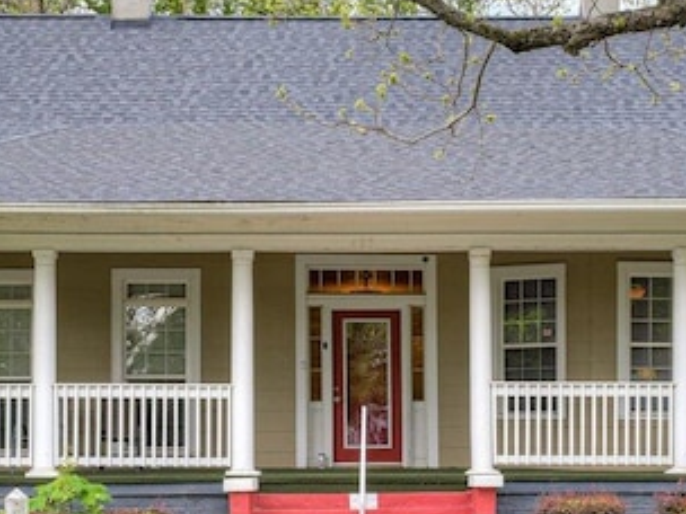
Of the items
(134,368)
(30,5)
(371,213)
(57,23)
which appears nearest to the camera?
(371,213)

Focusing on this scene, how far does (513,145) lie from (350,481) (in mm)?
4103

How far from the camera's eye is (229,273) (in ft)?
54.8

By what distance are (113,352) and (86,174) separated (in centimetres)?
243

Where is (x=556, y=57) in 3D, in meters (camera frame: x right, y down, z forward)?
(2.62, -2.45, 18.63)

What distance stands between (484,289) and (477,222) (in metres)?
0.67

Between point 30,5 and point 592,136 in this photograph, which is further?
point 30,5

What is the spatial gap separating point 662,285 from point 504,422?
2.79 metres

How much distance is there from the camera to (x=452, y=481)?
49.2ft

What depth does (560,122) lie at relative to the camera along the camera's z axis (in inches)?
693

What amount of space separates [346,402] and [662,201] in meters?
4.78

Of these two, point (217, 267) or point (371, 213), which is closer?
point (371, 213)

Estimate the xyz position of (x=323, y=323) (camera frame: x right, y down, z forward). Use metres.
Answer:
(-0.21, 0.74, 16.85)

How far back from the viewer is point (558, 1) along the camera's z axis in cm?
2896

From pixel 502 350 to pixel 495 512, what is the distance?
2.84m

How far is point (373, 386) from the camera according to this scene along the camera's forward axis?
55.4 feet

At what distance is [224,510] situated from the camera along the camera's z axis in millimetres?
14206

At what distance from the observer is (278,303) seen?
662 inches

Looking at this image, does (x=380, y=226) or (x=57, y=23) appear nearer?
(x=380, y=226)

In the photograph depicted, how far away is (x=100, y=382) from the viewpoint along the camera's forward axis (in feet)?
54.4

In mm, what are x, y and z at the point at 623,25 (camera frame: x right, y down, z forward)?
(1383, -1138, 7473)

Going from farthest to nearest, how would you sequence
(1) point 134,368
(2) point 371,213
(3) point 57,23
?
(3) point 57,23, (1) point 134,368, (2) point 371,213

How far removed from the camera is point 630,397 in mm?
15390
